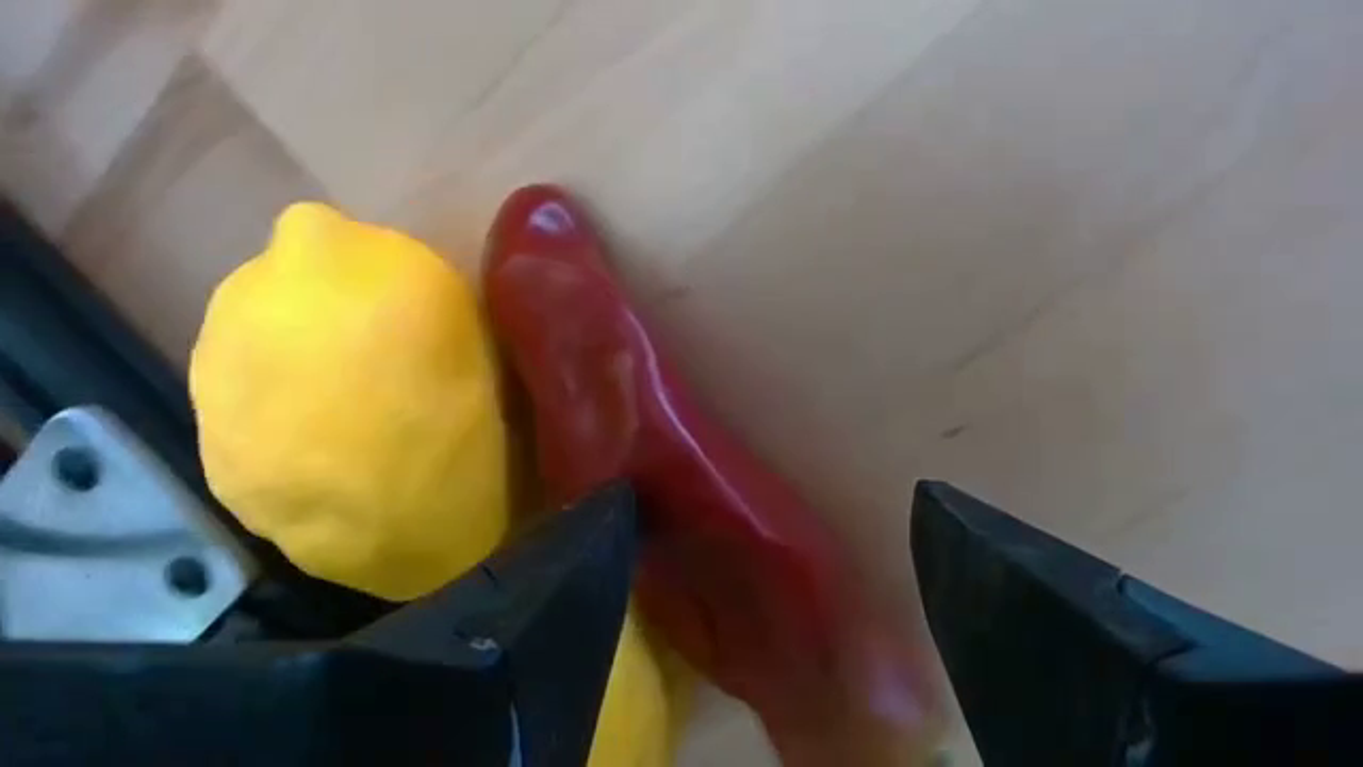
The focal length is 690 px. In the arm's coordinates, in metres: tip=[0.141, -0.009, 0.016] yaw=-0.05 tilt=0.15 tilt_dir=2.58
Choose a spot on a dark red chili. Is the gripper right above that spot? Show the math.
Dark red chili: pixel (663, 480)
Where the gripper would land: (754, 484)
Offset right in the picture ≈ -0.016 m
Offset up in the picture ≈ 0.001 m
Picture right, in the arm's axes = (cos(yaw), sin(yaw)) = (cos(-0.05), sin(-0.05)) = (0.999, -0.050)
Picture up, in the arm's axes = (-sin(yaw), cos(yaw)) = (0.050, 0.999)
Move = offset right × picture right + offset up × picture up = -0.016 × (0.999, -0.050) + 0.001 × (0.050, 0.999) = (-0.016, 0.002) m
Goal = tip + move = (0.141, -0.009) + (-0.016, 0.002) = (0.125, -0.007) m
Distance to move = √((-0.016)² + 0.002²) = 0.016 m
Lined up (within 0.02 m)? 0.016 < 0.02, so yes
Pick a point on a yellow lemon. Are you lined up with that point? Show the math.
Yellow lemon: pixel (352, 405)
Where the gripper would land: (754, 484)
Offset right in the picture ≈ -0.063 m
Offset up in the picture ≈ 0.017 m
Picture right, in the arm's axes = (cos(yaw), sin(yaw)) = (cos(-0.05), sin(-0.05)) = (0.999, -0.050)
Picture up, in the arm's axes = (-sin(yaw), cos(yaw)) = (0.050, 0.999)
Move = offset right × picture right + offset up × picture up = -0.063 × (0.999, -0.050) + 0.017 × (0.050, 0.999) = (-0.062, 0.020) m
Goal = tip + move = (0.141, -0.009) + (-0.062, 0.020) = (0.079, 0.011) m
Distance to move = √((-0.062)² + 0.020²) = 0.065 m
Lined up (within 0.02 m)? 0.065 ≥ 0.02, so no
